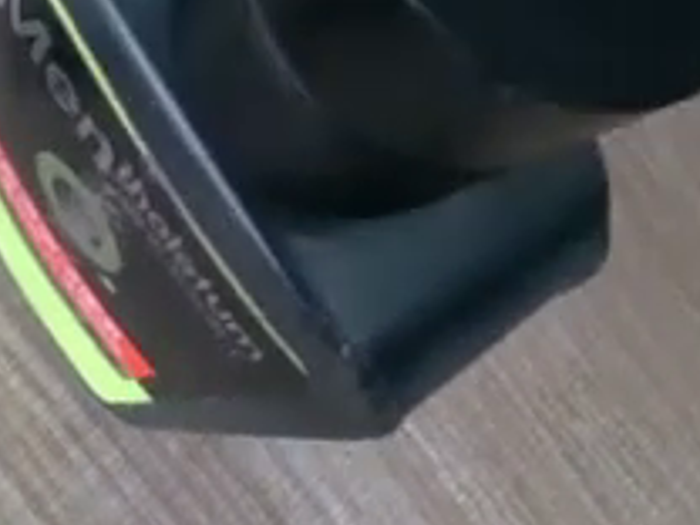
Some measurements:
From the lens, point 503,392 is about 20 cm away.
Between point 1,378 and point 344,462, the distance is 6 cm.
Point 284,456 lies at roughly 18 cm from the camera.
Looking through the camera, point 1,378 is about 16 cm away.
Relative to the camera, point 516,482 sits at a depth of 20 cm.
